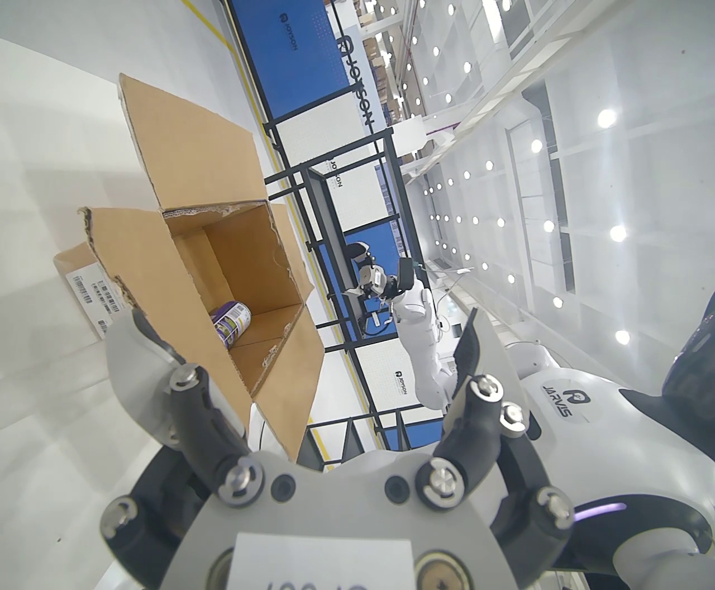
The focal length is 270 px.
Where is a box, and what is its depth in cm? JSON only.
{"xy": [212, 244], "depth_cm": 56.3}
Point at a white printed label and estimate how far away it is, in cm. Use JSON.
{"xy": [100, 300], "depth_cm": 29.3}
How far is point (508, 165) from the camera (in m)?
4.48
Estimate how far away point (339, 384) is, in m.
3.18
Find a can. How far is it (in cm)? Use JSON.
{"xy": [232, 318], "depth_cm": 47.8}
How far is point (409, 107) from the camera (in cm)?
520.9
